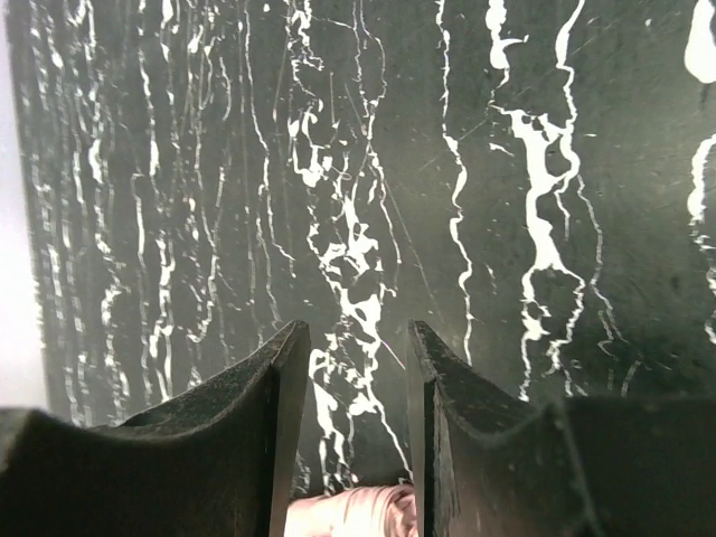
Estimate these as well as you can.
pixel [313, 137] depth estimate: 0.266m
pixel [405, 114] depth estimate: 0.223m
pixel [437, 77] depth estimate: 0.209m
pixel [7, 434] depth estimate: 0.035m
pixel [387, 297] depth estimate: 0.240m
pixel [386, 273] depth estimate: 0.240m
